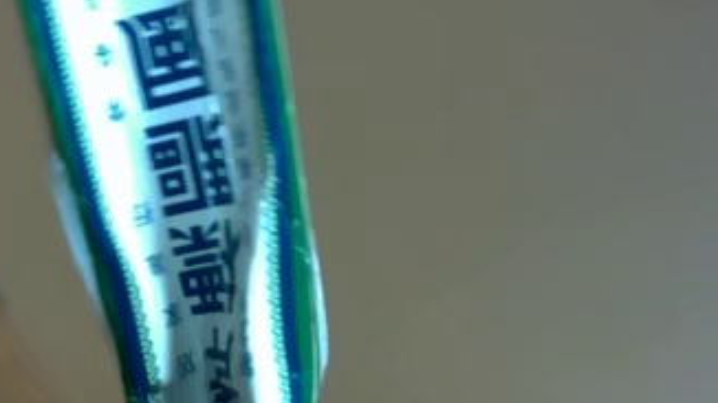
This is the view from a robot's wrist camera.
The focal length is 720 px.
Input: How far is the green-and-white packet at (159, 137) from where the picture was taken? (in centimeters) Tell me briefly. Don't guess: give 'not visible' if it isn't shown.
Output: Approximately 6.7cm.
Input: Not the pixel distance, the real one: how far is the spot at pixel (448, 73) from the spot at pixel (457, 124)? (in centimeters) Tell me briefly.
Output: roughly 3.4cm
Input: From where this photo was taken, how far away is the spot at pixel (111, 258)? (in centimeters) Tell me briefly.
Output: Around 6.7cm.
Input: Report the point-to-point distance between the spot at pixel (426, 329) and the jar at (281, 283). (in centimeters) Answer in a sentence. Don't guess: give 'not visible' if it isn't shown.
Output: not visible
